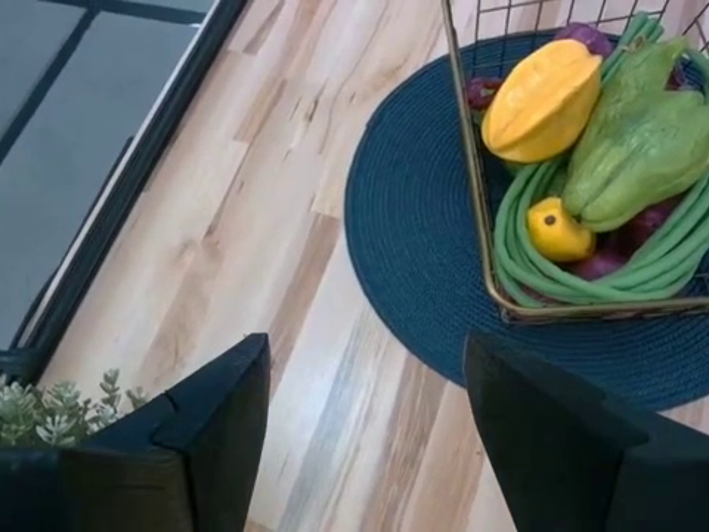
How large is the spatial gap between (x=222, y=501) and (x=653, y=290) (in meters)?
0.313

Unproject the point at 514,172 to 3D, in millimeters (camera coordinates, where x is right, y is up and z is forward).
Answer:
(135, 79, 414)

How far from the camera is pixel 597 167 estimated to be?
317 millimetres

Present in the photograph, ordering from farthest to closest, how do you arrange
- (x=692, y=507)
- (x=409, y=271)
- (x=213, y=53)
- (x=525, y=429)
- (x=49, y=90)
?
1. (x=49, y=90)
2. (x=213, y=53)
3. (x=409, y=271)
4. (x=525, y=429)
5. (x=692, y=507)

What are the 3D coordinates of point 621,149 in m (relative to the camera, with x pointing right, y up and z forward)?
(0.167, 0.073, 0.312)

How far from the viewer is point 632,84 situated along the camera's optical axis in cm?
35.8

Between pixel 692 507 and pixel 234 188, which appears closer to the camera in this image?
pixel 692 507

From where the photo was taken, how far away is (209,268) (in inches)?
18.20

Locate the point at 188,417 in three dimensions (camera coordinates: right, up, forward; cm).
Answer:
(-2.3, -2.1, 6.5)

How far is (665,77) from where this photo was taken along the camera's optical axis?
0.355 m

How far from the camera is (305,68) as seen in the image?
540 mm

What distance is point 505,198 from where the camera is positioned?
365 mm

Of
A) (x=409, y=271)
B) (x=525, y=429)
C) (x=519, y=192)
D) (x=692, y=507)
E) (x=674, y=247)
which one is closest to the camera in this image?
(x=692, y=507)

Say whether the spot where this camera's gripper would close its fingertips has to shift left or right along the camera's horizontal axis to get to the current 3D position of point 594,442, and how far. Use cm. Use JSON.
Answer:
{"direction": "right", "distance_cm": 2.9}

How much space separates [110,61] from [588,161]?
6.541 feet

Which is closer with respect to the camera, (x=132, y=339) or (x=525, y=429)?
(x=525, y=429)

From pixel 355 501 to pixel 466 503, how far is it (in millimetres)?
84

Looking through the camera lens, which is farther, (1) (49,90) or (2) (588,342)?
(1) (49,90)

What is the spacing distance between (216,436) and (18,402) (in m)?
0.260

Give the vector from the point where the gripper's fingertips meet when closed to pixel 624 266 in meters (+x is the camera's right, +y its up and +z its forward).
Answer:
(0.170, 0.020, 0.208)

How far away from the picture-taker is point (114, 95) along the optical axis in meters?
1.740

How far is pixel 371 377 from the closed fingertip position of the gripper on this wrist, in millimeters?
304

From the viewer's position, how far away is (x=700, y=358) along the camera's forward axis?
0.377 m

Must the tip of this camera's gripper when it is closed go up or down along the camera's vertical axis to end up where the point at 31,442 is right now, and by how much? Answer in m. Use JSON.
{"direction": "down", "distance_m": 0.076}

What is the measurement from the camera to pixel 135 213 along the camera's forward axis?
1.632 ft

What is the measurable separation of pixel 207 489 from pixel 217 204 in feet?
1.480

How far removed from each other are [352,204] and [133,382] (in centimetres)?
26.6
